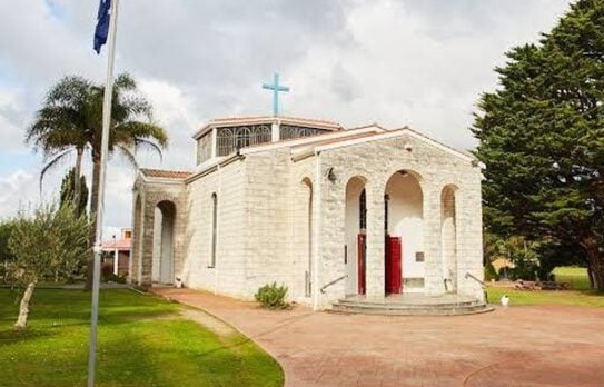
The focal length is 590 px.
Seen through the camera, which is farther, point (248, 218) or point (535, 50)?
point (535, 50)

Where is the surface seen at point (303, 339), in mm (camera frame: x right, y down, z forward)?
(39, 3523, 14260)

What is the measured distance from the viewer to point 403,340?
14.0 m

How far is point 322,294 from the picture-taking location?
69.0 feet

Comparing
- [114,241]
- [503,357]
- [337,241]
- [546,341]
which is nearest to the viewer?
[503,357]

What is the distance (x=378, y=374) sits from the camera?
404 inches

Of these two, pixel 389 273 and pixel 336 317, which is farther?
pixel 389 273

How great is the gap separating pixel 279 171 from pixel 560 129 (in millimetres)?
16275

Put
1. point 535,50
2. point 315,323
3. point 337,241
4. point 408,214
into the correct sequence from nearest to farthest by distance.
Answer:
1. point 315,323
2. point 337,241
3. point 408,214
4. point 535,50

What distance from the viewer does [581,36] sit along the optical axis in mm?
31354

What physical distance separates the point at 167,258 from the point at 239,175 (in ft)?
44.6

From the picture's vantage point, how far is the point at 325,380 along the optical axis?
32.0ft

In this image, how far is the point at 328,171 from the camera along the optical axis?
21.5m

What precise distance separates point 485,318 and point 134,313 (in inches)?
451

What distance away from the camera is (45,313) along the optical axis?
19.2 m

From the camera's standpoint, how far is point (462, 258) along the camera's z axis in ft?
78.6

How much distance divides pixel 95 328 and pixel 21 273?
24.2ft

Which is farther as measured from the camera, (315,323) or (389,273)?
(389,273)

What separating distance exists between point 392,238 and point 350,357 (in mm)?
13610

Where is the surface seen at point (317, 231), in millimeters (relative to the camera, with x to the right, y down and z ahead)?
(576, 1384, 21219)

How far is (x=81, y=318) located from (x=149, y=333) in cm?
414

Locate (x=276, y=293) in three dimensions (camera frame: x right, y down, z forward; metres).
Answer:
(-0.88, 3.49, 20.79)

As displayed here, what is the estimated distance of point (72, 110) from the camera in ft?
96.6
